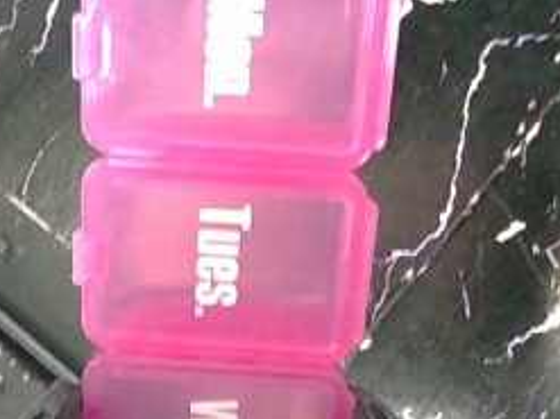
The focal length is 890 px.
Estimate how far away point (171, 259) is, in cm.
11.8
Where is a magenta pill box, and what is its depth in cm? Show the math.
Position in the image: (241, 266)
Endpoints: (72, 256), (369, 272)
Span in the image = √((369 - 72)² + (272 - 256)²) = 297 px
Physical span ≈ 4.0 cm
Distance from the camera = focal length × physical span / span in the image = 890 × 4.0 / 297 = 12.0 cm
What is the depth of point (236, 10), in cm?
10.7
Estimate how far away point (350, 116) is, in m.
0.11
